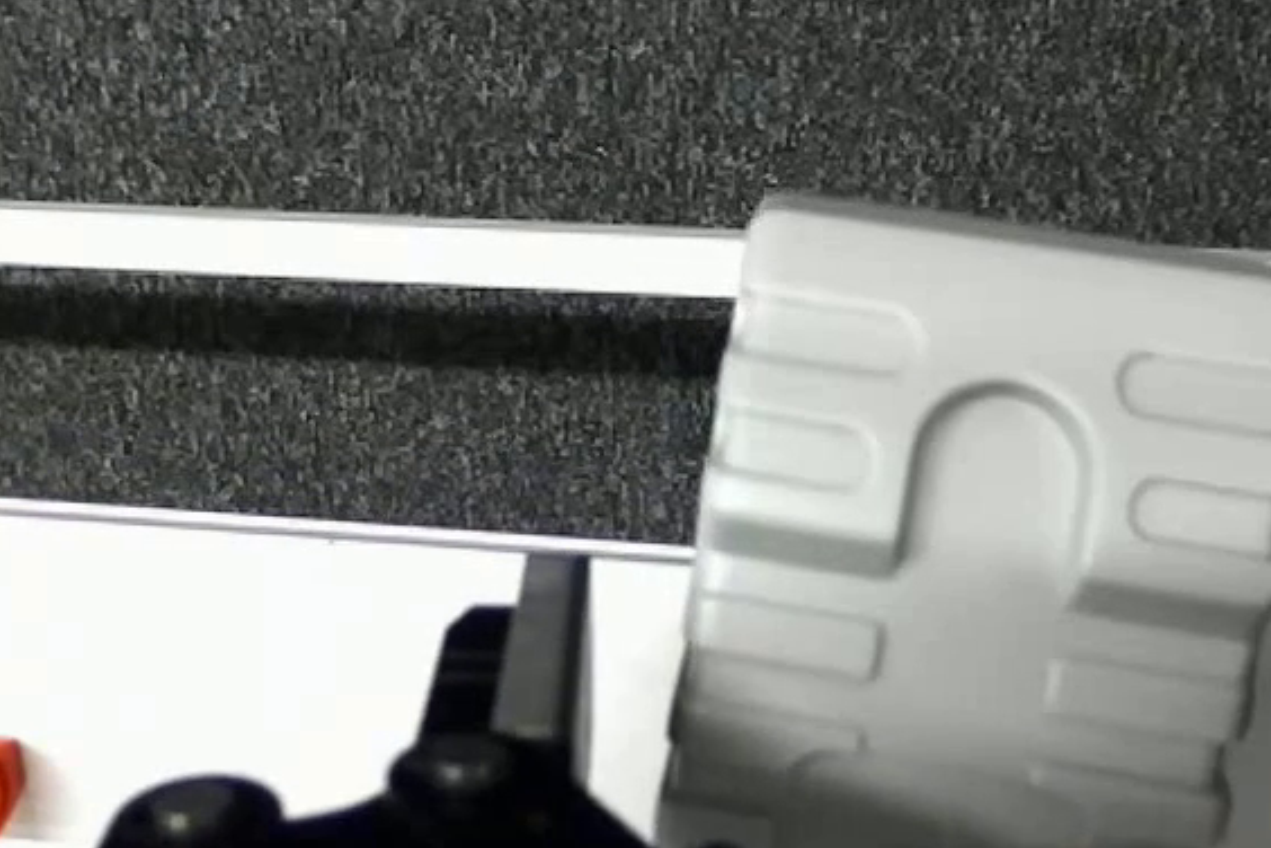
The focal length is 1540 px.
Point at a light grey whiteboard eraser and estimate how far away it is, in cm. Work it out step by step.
Position in the image: (1001, 504)
Edge pixels: (696, 560), (1260, 643)
Apparent size = √((1260 − 696)² + (643 − 560)²) = 570 px
Physical size ≈ 5.5 cm
Distance from the camera = focal length × physical size / apparent size = 1540 × 5.5 / 570 = 14.9 cm
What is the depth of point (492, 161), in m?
0.868
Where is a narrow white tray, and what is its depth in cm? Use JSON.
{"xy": [303, 639], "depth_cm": 23.7}
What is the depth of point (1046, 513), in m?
0.150
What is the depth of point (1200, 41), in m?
0.782
